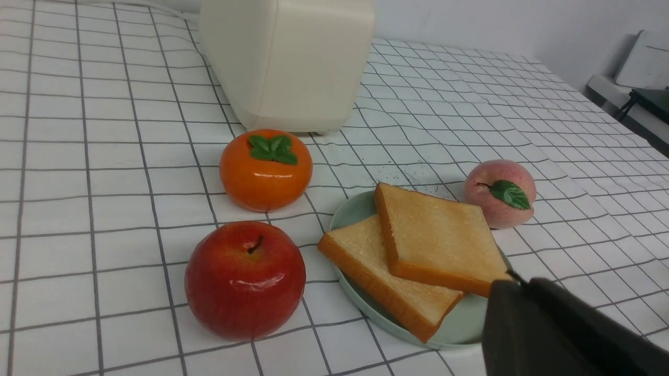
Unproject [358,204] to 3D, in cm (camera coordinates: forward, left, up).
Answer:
(47.3, -2.1, -1.1)

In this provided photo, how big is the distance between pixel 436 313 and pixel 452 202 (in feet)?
0.500

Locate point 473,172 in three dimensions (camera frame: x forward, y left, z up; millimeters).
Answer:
(526, -151, 24)

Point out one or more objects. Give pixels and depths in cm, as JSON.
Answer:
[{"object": "plate", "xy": [459, 327], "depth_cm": 40.1}]

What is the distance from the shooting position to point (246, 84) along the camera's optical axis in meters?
0.486

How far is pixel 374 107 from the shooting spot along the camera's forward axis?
0.682 metres

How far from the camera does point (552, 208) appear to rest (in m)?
0.609

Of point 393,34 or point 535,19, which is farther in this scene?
point 535,19

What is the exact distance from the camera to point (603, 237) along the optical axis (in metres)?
0.592

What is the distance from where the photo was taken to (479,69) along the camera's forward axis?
952 mm

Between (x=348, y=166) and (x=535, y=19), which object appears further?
(x=535, y=19)

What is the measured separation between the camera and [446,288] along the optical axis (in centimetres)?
39.2

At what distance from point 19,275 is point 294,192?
213mm

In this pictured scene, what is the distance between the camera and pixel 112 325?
0.317m

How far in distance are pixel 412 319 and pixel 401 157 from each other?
0.280 meters

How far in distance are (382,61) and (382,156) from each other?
12.10 inches

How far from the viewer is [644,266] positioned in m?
0.569
